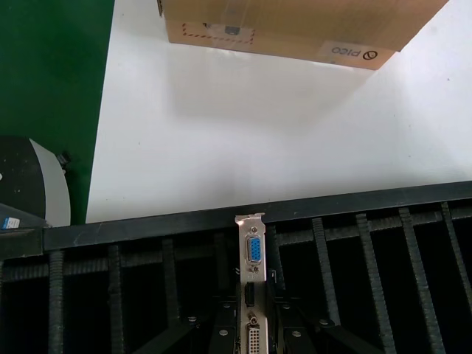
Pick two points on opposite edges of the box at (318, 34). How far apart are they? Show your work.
Real span ≈ 29.9 cm
Opposite edges: (168, 34), (415, 34)
Span in the image = 415 - 168 = 247 px
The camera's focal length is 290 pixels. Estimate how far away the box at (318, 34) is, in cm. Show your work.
Distance = focal length · real span / span in the image = 290 · 29.9 / 247 = 35.1 cm
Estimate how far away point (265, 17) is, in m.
0.328
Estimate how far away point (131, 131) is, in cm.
34.6
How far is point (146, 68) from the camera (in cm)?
36.6
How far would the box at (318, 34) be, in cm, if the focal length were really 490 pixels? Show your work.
Distance = focal length · real span / span in the image = 490 · 29.9 / 247 = 59.3 cm
